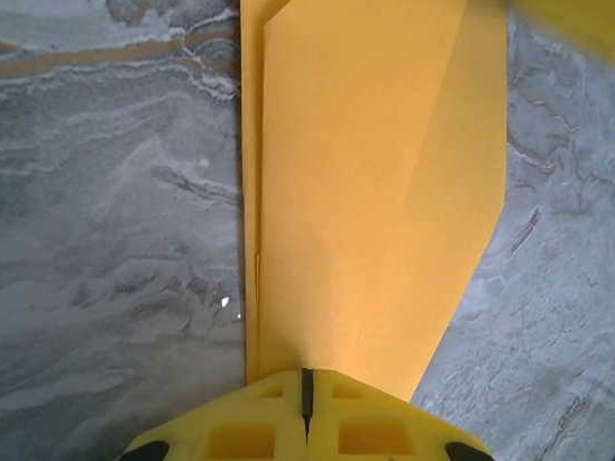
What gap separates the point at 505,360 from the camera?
0.539ft

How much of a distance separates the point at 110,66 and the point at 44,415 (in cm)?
5.2

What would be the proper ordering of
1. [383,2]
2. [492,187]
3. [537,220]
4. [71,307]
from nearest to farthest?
[71,307], [383,2], [492,187], [537,220]

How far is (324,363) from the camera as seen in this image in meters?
0.098

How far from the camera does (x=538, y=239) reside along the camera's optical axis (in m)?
0.170

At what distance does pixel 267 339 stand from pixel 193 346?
0.016m

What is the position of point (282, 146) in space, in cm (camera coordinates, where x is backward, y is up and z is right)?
(-8.2, 1.6, -0.5)

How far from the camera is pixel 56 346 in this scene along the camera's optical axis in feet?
0.205

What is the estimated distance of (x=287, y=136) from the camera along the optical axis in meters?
0.083

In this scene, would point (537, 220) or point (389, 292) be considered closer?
point (389, 292)

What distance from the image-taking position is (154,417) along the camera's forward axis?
7.4 cm

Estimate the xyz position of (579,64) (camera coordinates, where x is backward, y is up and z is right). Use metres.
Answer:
(-0.175, 0.066, 0.108)

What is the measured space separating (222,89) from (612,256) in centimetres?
24.4

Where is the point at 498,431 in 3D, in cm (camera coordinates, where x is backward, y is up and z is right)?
(-16.8, -7.7, 7.3)

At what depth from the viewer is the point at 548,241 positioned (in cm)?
17.7

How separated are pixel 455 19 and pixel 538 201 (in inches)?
3.28

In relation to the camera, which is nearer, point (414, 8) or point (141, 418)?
point (141, 418)

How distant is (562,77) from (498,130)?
5.4cm

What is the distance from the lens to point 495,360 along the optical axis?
158 millimetres

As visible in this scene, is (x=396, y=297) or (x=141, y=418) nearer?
(x=141, y=418)

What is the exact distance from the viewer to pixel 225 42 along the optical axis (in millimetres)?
74

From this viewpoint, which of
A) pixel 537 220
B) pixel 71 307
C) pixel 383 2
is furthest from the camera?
pixel 537 220
